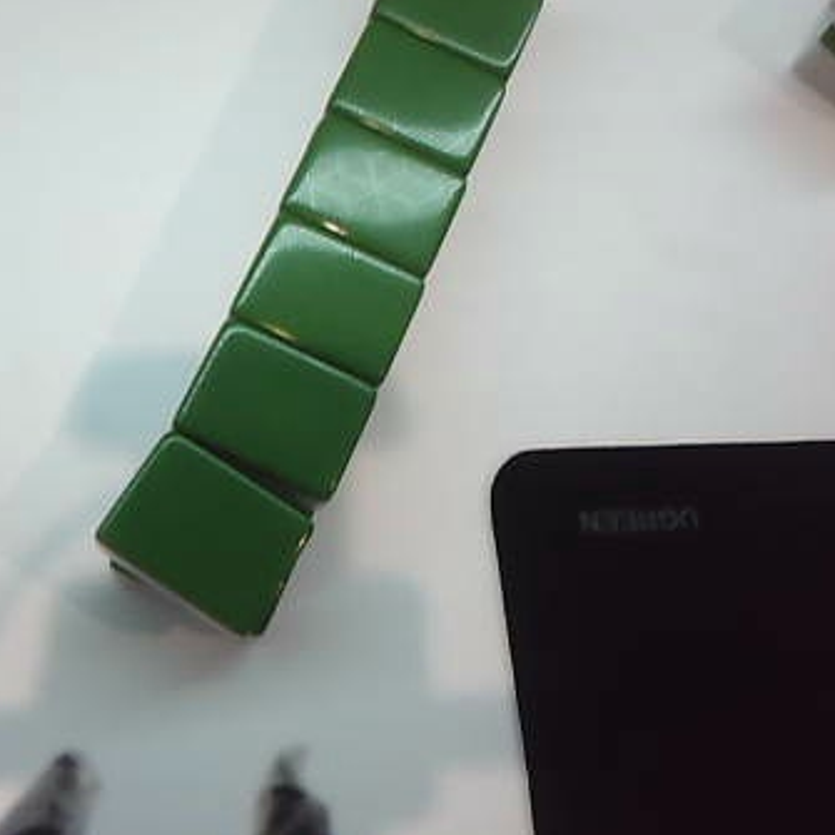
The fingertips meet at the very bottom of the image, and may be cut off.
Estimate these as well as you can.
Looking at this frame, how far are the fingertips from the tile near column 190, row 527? ~17.6 cm
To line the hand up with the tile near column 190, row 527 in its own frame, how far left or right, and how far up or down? left by 1.4 cm, down by 8.8 cm
